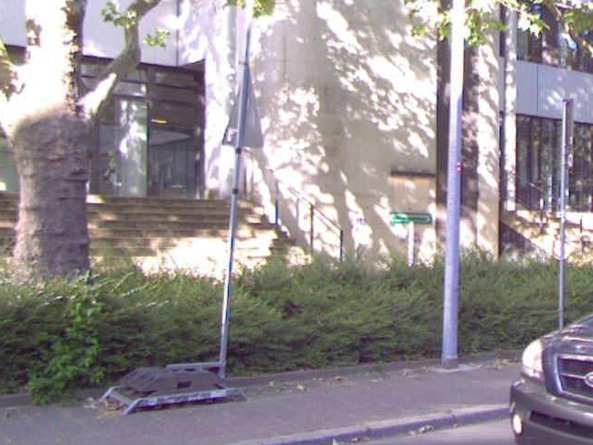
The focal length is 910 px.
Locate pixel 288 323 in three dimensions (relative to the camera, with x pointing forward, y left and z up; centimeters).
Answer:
(1001, 6, -106)

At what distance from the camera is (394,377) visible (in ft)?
31.6

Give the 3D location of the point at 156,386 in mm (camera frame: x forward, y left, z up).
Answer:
(8082, 1184, -1365)

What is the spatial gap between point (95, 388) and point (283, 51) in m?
12.1

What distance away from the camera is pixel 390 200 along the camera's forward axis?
2020 centimetres

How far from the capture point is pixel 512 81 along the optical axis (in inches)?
1134

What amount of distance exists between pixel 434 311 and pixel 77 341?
4.53 metres

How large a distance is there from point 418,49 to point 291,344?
12377 millimetres

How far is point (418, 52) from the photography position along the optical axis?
20599 mm

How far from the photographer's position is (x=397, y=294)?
1091 centimetres

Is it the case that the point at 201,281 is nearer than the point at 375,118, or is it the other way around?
the point at 201,281

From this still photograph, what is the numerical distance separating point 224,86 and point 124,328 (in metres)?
11.2

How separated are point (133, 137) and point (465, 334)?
14067 mm

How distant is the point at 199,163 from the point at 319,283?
12556 millimetres

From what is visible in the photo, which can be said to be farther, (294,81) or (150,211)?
(294,81)

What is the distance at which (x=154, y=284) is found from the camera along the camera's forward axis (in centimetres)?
1013

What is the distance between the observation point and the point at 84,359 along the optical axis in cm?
832

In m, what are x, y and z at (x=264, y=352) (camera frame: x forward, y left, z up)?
(9.44, 0.30, -1.29)

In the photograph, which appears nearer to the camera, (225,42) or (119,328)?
(119,328)

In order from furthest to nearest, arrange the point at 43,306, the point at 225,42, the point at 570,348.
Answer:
the point at 225,42 > the point at 43,306 > the point at 570,348

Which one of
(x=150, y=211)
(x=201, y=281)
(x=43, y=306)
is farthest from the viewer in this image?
(x=150, y=211)

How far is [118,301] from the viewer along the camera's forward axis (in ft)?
28.8

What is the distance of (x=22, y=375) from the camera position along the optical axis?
8.38m
